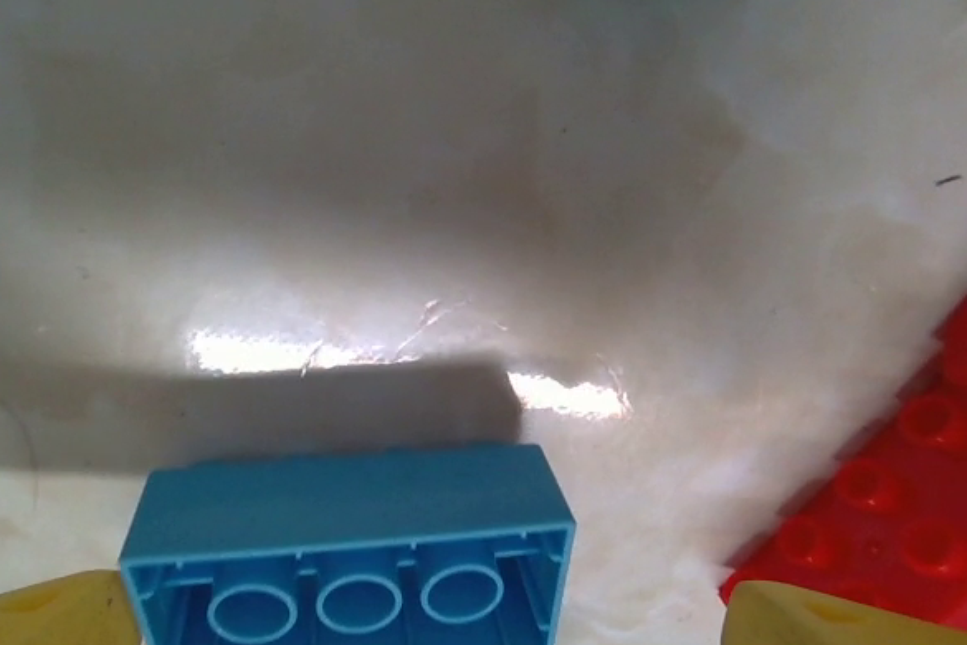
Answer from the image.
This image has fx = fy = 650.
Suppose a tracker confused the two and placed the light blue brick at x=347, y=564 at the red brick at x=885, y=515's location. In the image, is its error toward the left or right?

right

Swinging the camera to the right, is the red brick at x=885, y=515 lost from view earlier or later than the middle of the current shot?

later

